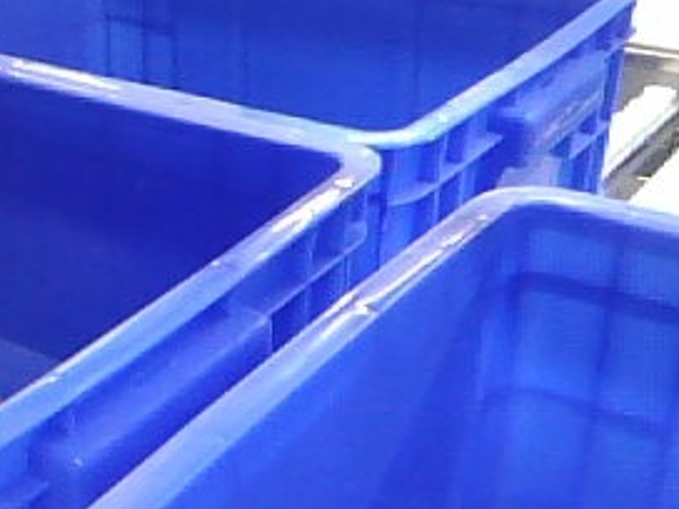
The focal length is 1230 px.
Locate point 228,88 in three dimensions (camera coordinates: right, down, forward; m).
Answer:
(-0.082, -0.122, 0.916)

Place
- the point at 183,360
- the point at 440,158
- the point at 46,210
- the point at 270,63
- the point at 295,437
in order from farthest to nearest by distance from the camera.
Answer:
the point at 270,63, the point at 46,210, the point at 440,158, the point at 183,360, the point at 295,437

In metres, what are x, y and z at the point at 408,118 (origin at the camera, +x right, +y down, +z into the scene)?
(0.045, -0.092, 0.857)

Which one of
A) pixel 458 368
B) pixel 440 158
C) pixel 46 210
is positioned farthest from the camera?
pixel 46 210

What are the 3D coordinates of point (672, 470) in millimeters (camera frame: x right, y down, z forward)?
(125, 83, 486)

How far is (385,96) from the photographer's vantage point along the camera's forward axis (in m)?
0.858

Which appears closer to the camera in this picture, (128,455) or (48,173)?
(128,455)

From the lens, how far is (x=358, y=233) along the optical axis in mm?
501

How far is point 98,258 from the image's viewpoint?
0.588 m

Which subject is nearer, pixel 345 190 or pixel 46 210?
pixel 345 190

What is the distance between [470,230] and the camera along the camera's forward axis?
0.449m

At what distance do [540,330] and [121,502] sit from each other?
229 millimetres

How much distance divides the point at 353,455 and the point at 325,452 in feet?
0.064

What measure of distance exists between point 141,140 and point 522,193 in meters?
0.174

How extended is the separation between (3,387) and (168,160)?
15.5 cm

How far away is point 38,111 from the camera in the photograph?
57.1 centimetres

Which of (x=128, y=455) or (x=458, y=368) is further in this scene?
(x=458, y=368)

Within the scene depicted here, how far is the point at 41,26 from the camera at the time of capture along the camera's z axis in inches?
34.70

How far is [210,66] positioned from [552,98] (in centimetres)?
34.1

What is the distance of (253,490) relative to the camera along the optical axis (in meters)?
0.346

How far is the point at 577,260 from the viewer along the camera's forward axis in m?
0.472

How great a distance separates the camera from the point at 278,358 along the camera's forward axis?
1.217 ft

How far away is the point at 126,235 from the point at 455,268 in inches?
7.68
